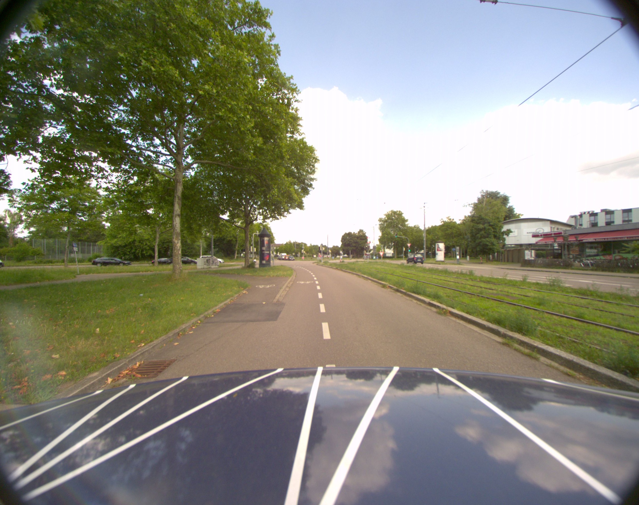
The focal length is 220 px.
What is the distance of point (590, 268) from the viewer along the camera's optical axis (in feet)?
65.6

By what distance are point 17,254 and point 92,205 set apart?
38.9 metres

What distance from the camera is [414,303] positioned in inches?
282

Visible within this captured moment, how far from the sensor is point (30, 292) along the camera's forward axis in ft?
31.7

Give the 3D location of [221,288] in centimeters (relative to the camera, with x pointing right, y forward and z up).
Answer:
(-437, 989, -147)

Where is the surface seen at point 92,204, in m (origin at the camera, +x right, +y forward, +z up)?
(-29.35, 28.84, 6.50)

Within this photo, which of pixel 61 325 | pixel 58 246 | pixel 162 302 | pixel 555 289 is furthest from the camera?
pixel 58 246

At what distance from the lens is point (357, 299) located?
8265mm

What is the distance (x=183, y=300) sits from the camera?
7307mm

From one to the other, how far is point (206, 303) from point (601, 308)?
11.9m

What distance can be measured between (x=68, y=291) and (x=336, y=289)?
1138cm

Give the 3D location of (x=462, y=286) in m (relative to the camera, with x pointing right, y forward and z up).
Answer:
(7.08, 11.21, -1.58)

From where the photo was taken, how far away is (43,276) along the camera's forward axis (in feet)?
44.4

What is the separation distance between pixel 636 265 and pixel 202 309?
29.3 m

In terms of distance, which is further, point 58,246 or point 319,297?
point 58,246

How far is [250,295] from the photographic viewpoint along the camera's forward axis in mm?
9147

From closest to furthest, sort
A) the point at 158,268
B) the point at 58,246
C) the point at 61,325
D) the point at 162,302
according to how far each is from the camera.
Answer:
the point at 61,325
the point at 162,302
the point at 158,268
the point at 58,246

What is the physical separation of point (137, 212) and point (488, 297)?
63.3 ft

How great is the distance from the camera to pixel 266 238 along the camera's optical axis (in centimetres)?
2898

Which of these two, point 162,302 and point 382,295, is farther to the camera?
point 382,295

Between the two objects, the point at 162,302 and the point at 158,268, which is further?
the point at 158,268

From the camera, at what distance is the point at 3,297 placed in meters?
8.34

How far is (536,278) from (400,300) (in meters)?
14.2
